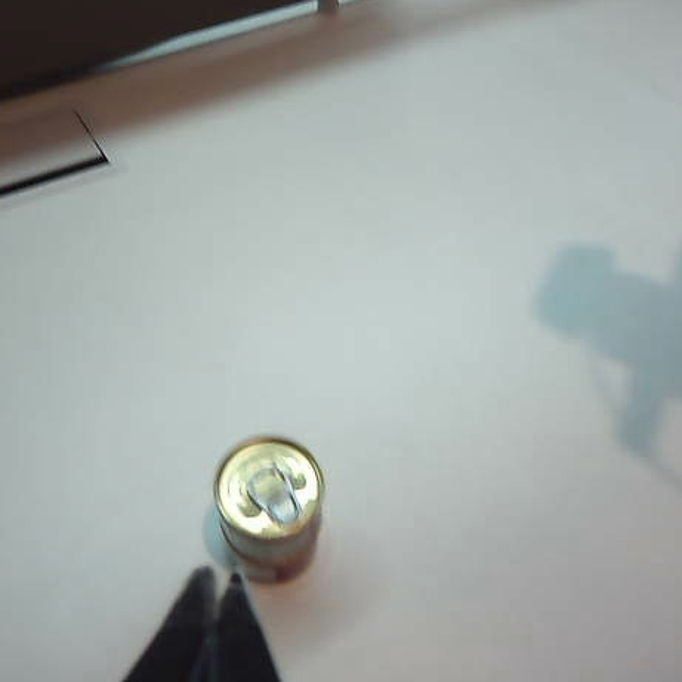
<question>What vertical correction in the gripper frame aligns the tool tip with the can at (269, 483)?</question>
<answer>14.6 centimeters down.</answer>
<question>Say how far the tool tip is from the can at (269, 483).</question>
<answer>About 23.6 centimeters.</answer>
